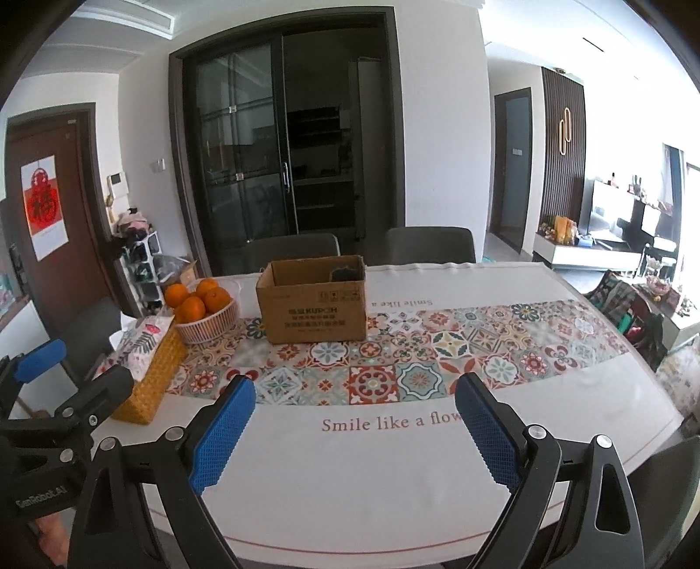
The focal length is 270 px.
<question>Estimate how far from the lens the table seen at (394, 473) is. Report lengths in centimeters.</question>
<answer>34.4</answer>
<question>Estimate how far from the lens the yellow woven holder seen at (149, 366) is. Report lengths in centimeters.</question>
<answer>43.3</answer>
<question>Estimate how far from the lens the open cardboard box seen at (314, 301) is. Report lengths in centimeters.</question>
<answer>55.3</answer>
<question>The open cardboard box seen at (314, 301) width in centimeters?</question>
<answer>22.9</answer>
